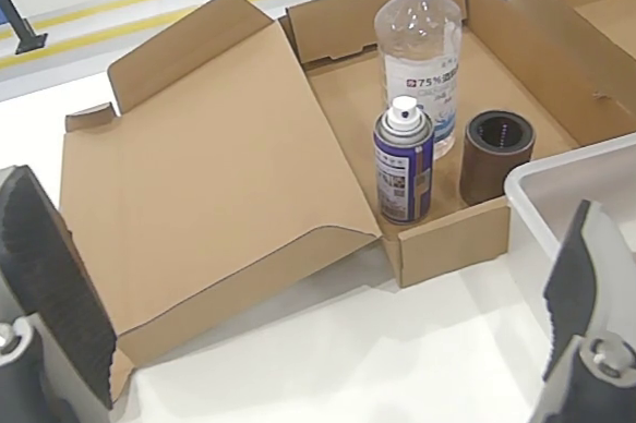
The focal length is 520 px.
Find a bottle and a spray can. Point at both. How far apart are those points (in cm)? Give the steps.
Bottle: pixel (418, 25), depth ≈ 38.0 cm
Spray can: pixel (403, 133), depth ≈ 36.8 cm
Gap in the image plane ≈ 8.1 cm
Depth gap = 38.0 − 36.8 = 1.2 cm
Distance = √(gap in the image plane² + depth gap²) = √(8.1² + 1.2²) = 8.2 cm
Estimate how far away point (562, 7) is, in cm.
50.7
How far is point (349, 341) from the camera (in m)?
0.376
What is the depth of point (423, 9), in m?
0.377
